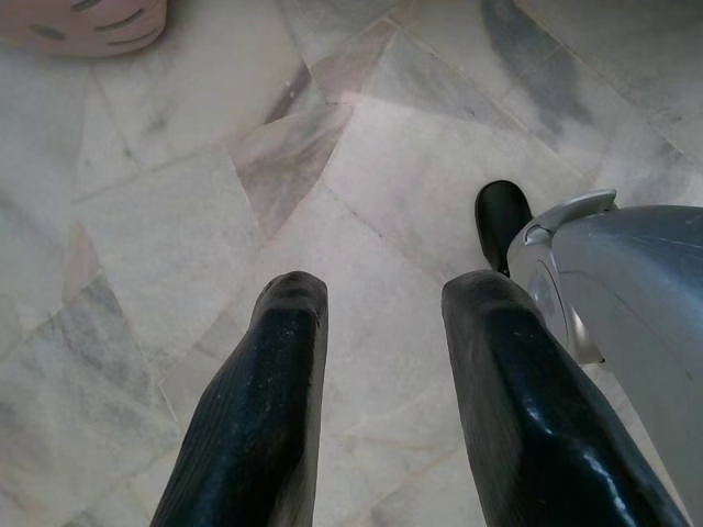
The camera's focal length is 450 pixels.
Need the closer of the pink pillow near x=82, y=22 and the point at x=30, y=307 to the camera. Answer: It's the pink pillow near x=82, y=22.
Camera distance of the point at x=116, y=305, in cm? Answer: 72.4 cm from the camera.
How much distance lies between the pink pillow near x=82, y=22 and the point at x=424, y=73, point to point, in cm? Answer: Best guess: 45.4 cm.
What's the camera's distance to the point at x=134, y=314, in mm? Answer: Depth: 719 mm.
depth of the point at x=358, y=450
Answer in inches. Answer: The depth is 26.4 in.
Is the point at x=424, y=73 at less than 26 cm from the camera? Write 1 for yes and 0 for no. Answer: 0
